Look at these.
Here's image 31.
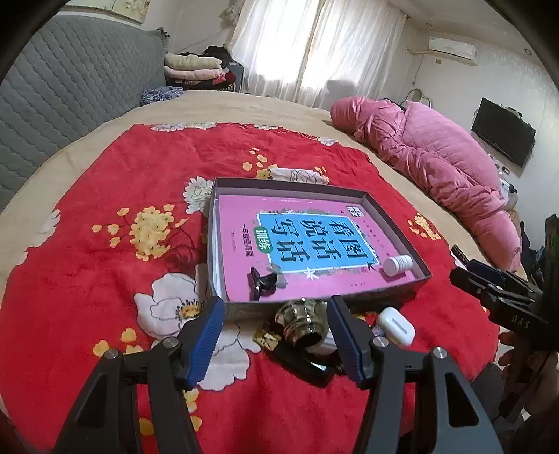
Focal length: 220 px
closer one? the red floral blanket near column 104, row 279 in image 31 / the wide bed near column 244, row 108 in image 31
the red floral blanket
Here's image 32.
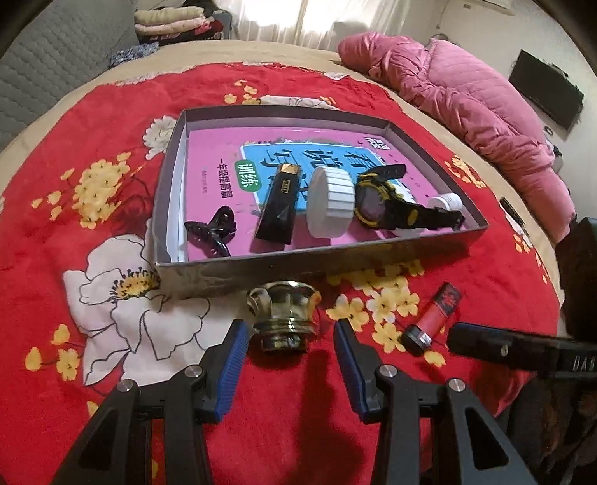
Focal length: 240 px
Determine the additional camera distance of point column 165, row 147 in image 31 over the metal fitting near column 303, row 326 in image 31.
0.254 m
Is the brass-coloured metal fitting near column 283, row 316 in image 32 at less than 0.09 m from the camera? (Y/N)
N
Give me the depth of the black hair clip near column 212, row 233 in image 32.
0.141 m
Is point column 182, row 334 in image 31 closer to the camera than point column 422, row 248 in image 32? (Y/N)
Y
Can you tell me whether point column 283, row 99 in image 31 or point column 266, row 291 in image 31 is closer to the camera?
point column 266, row 291 in image 31
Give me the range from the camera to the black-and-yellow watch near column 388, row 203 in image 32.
0.164 m
